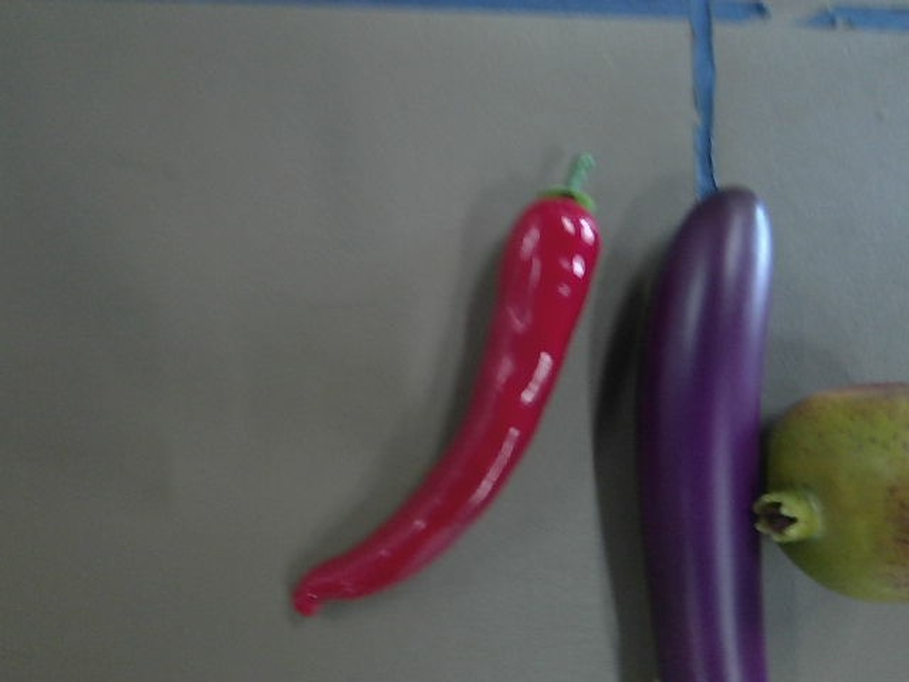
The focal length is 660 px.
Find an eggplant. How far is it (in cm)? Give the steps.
Pixel: (705, 334)
Endpoints: (638, 433), (760, 435)
Span in pixels = sqrt((760 - 638)**2 + (435 - 433)**2) = 122 px
Physical span ~ 4.1 cm
Depth = focal length * physical span / span in pixels = 660 * 4.1 / 122 = 22.2 cm
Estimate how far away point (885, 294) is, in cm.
27.4
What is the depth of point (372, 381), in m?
0.24
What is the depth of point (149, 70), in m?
0.23
